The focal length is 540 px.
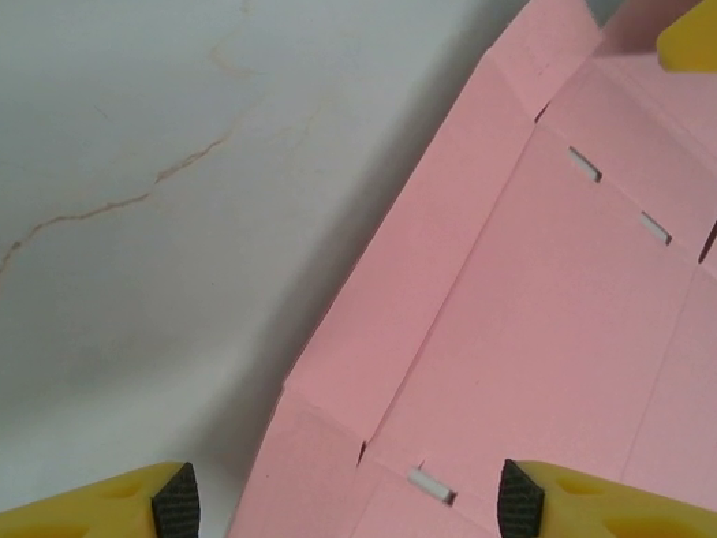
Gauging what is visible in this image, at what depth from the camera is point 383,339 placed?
0.589ft

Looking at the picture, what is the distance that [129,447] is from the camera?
147 mm

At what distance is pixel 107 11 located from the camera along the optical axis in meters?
0.166

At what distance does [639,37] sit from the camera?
244 mm

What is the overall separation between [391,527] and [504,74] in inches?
6.75

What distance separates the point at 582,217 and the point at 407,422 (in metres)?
0.114

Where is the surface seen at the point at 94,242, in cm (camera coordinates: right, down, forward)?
(-7.6, -0.8, 15.3)

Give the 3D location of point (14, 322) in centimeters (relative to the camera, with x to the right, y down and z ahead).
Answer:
(-9.4, 1.5, 14.1)

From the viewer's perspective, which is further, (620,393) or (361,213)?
(620,393)

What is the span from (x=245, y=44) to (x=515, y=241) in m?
0.121

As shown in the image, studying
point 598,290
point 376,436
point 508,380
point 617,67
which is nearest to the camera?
point 376,436

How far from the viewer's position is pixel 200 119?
0.561 ft

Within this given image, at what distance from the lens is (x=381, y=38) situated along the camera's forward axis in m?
0.203

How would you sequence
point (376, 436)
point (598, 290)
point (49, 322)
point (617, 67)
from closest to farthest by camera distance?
1. point (49, 322)
2. point (376, 436)
3. point (598, 290)
4. point (617, 67)

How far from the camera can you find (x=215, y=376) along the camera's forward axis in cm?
15.9

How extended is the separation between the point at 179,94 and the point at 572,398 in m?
0.178

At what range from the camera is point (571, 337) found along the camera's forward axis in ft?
0.695

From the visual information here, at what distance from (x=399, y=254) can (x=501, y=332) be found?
5.0 cm

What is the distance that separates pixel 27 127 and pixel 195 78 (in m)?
0.052

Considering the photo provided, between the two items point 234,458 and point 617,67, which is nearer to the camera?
point 234,458

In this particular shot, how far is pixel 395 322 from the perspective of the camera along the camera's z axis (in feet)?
0.598

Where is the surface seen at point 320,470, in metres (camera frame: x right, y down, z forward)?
(-0.012, 0.063, 0.165)
